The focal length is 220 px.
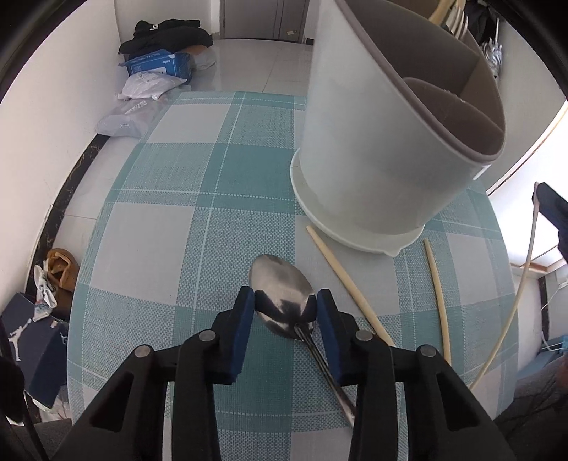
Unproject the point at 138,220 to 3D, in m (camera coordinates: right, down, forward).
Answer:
(-0.104, -0.016, 0.132)

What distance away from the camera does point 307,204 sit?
14.4 cm

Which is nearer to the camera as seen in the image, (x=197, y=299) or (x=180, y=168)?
(x=197, y=299)

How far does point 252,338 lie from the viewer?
113 millimetres

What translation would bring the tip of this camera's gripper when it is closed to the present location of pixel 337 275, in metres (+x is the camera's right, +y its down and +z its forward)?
(0.034, -0.014, 0.004)

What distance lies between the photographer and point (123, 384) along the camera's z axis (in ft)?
0.151

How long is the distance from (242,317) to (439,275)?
0.509ft

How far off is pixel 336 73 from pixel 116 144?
3.450ft

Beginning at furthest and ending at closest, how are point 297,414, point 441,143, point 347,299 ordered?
point 347,299
point 297,414
point 441,143

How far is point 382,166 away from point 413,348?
120 millimetres

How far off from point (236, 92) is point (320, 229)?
0.201 metres

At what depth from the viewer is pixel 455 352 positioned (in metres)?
0.116

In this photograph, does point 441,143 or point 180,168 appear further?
point 180,168

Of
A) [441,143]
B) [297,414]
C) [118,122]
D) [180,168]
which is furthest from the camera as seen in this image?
[118,122]

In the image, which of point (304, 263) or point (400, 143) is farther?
point (304, 263)

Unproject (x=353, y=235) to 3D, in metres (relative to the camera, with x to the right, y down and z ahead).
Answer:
(0.046, -0.004, 0.138)

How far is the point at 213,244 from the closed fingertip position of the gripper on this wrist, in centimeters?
5.5

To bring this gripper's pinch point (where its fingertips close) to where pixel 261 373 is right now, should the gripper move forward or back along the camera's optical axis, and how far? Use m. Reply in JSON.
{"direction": "back", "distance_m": 0.026}

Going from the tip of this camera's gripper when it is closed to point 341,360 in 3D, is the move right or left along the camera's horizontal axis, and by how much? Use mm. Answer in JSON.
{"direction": "right", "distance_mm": 20}

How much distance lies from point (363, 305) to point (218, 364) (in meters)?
0.095

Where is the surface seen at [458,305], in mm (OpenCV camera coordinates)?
(147, 53, 135)

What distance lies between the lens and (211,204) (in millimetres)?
146

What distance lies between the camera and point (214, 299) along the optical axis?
11.9 cm

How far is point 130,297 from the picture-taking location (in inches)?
4.33

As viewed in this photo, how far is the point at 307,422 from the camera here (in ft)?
0.306

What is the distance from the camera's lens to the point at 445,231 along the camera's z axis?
16.5 centimetres

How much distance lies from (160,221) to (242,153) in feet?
0.284
